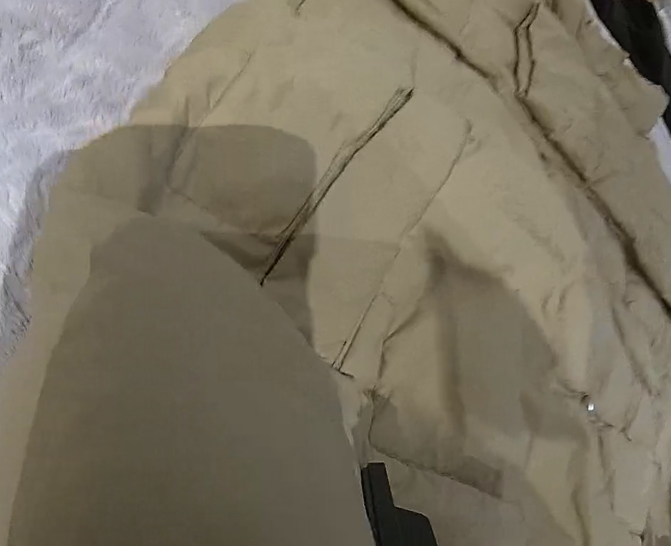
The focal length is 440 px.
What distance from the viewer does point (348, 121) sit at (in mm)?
173

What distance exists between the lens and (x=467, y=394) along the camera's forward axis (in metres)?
0.175

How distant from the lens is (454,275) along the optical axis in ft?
0.624

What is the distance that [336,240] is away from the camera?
16.0cm

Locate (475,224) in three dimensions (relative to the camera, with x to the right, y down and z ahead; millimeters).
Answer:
(67, -25, 208)

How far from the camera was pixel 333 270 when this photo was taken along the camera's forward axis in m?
0.158

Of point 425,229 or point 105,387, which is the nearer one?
point 105,387

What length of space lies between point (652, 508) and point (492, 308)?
32.9 centimetres

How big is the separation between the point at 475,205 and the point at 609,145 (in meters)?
0.226

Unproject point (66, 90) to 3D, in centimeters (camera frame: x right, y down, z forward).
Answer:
(-10.6, -8.0, 14.6)

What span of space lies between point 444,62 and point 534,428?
8.49 inches

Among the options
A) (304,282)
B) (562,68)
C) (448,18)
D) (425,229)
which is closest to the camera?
(304,282)

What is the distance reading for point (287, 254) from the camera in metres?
0.150

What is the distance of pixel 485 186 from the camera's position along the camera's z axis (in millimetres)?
224

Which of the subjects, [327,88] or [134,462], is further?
[327,88]

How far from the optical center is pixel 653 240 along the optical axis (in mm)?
357

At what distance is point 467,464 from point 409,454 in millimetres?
34

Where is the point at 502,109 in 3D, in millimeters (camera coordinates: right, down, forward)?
(112, -115, 275)

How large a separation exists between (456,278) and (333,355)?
0.073 meters

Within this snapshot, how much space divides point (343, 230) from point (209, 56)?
8.2 centimetres

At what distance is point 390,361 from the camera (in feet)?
0.531

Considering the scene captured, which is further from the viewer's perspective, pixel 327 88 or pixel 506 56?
pixel 506 56

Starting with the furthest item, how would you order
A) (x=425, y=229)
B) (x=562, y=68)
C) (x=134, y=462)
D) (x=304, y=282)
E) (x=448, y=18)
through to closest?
(x=562, y=68)
(x=448, y=18)
(x=425, y=229)
(x=304, y=282)
(x=134, y=462)
